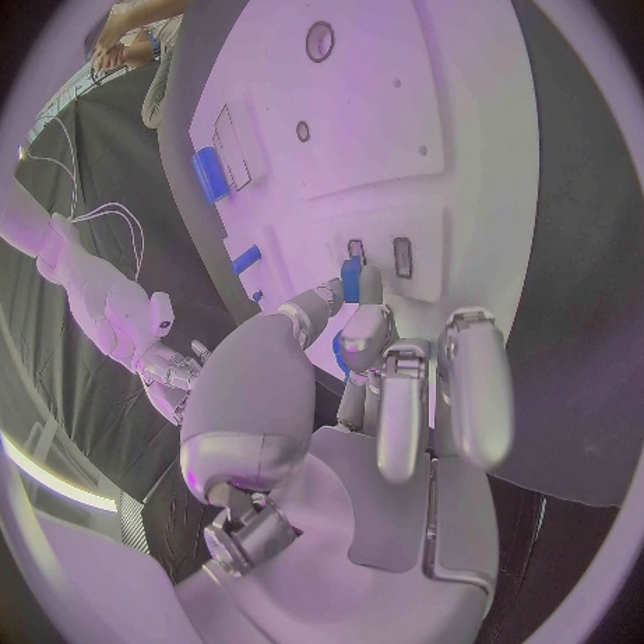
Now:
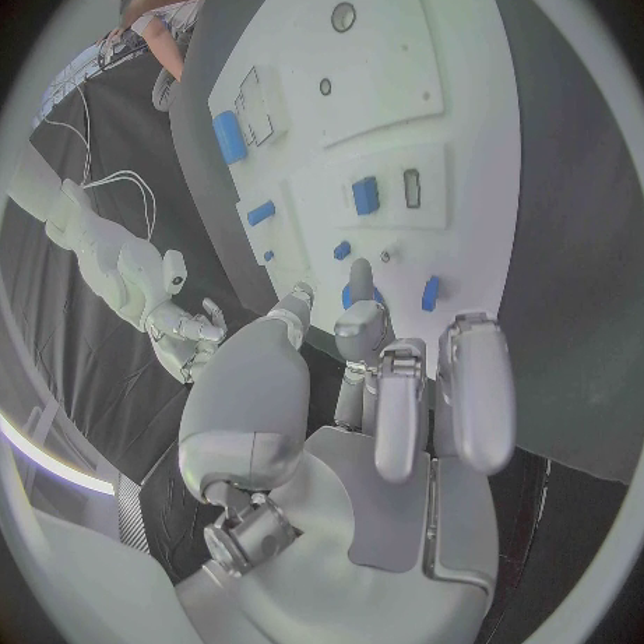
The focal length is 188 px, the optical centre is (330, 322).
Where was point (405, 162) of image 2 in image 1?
[396, 229]
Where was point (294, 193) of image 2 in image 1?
[278, 241]
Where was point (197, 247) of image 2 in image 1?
[192, 267]
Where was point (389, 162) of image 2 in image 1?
[377, 227]
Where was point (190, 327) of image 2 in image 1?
[179, 377]
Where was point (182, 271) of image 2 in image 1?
[169, 315]
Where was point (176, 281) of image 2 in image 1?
[164, 325]
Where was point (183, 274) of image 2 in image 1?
[170, 318]
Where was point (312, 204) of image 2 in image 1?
[297, 255]
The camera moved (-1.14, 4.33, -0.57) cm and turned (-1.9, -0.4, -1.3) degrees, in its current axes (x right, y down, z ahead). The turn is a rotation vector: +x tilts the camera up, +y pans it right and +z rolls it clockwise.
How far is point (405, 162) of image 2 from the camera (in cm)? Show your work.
Same point in image 1: (396, 229)
Lens distortion: too large to triangulate
Depth ~ 11.2 cm
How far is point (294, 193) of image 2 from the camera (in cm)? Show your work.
Same point in image 1: (278, 241)
Lens distortion: too large to triangulate
Depth ~ 20.6 cm
